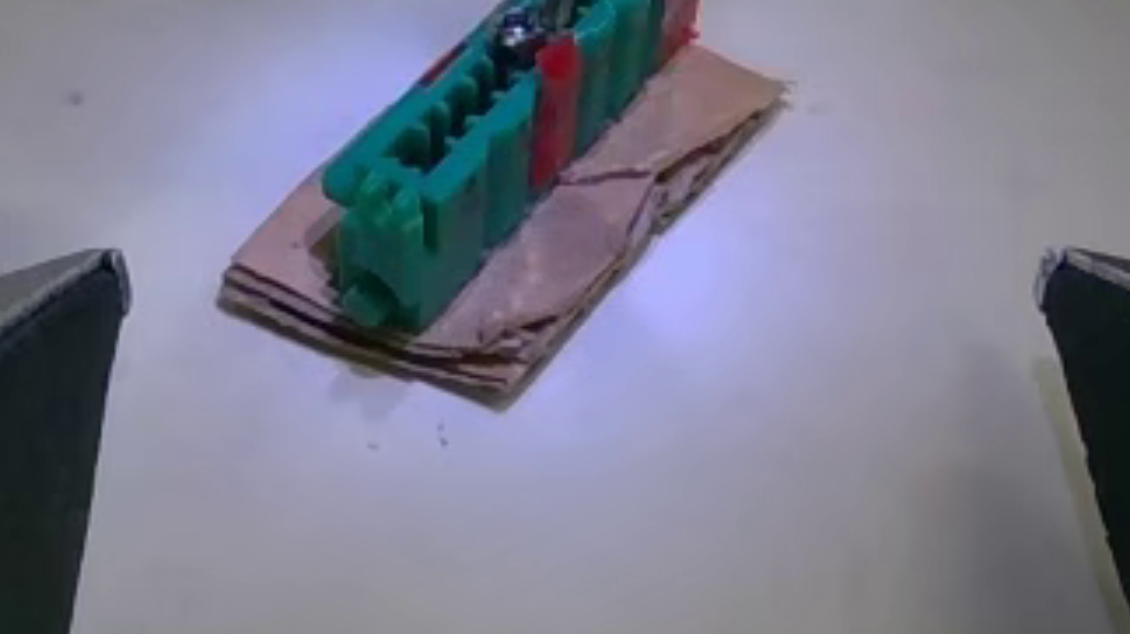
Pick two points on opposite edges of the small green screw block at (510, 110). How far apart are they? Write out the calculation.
Real size ≈ 1.4 cm
Edges: (450, 56), (564, 160)
Size in pixels = √((564 − 450)² + (160 − 56)²) = 154 px
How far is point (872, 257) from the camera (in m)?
0.120
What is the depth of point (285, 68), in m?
0.136
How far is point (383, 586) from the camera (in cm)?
9.7
